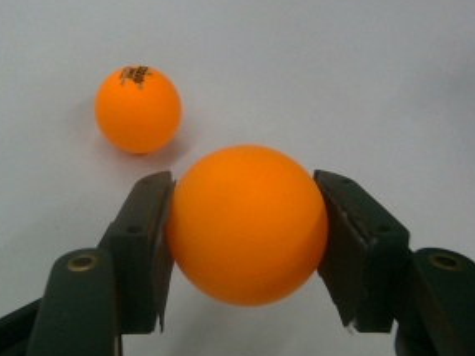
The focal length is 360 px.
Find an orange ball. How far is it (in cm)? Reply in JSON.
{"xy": [248, 217], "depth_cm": 6.9}
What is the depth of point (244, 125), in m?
0.202
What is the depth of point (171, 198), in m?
0.083
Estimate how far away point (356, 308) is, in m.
0.066
